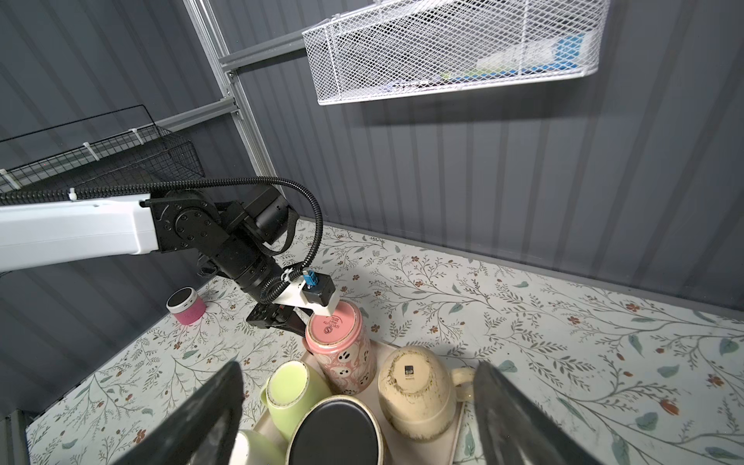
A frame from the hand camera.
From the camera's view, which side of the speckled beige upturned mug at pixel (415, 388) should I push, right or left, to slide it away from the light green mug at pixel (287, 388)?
left
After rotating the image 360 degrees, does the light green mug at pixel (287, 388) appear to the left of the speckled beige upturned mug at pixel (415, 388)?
yes
